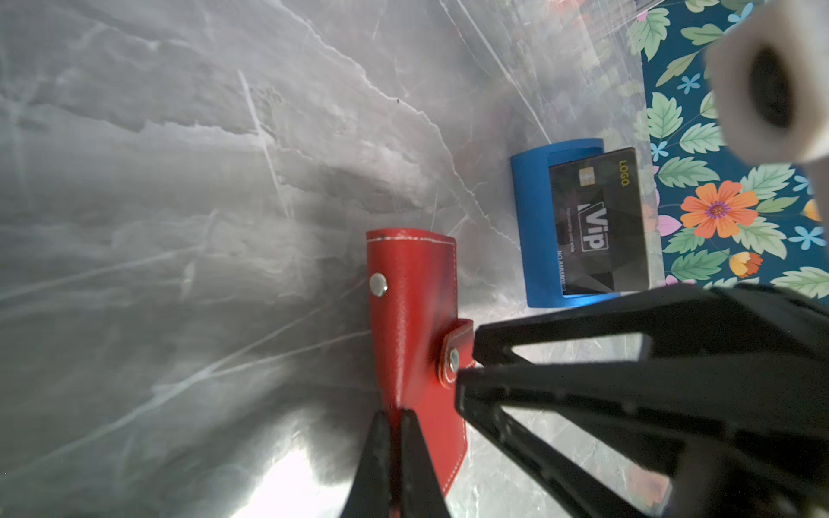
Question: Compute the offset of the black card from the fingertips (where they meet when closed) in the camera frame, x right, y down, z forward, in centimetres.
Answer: (13.5, -8.7, 10.2)

